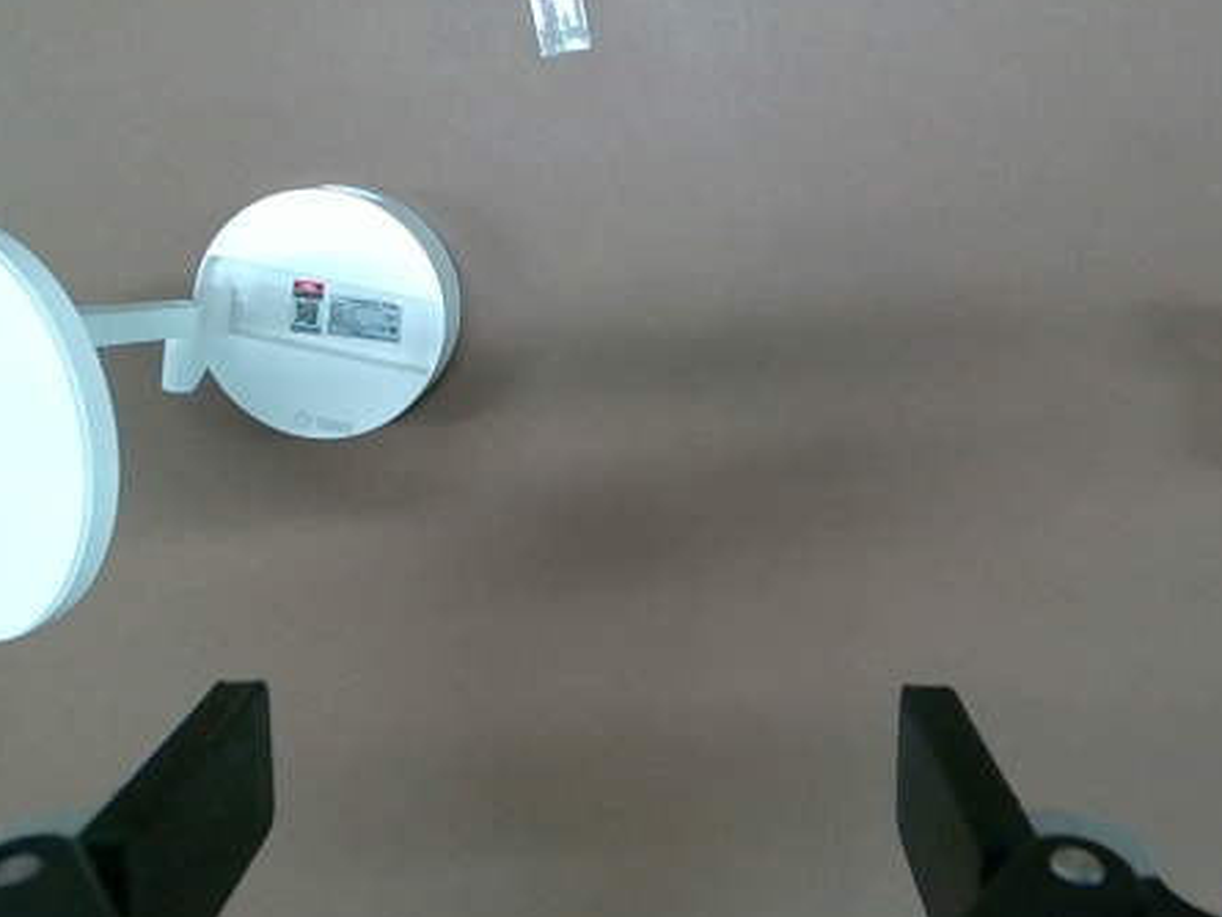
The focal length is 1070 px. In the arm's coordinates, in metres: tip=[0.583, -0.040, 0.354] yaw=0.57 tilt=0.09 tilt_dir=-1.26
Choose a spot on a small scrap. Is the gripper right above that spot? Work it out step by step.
Small scrap: at (565, 23)
Where the gripper would land: (652, 302)
Gap right in the picture ≈ -0.039 m
Gap up in the picture ≈ 0.133 m
Picture right, in the arm's axes = (cos(yaw), sin(yaw)) = (cos(0.57), sin(0.57)) = (0.842, 0.540)
Picture up, in the arm's axes = (-sin(yaw), cos(yaw)) = (-0.540, 0.842)
Move = gap right * picture right + gap up * picture up = -0.039 * (0.842, 0.540) + 0.133 * (-0.540, 0.842) = (-0.105, 0.091) m
Target = tip + move = (0.583, -0.040) + (-0.105, 0.091) = (0.478, 0.051) m
Length of the move = sqrt((-0.105)^2 + 0.091^2) = 0.139 m
Lined up (within 0.02 m)? 0.139 >= 0.02, so no
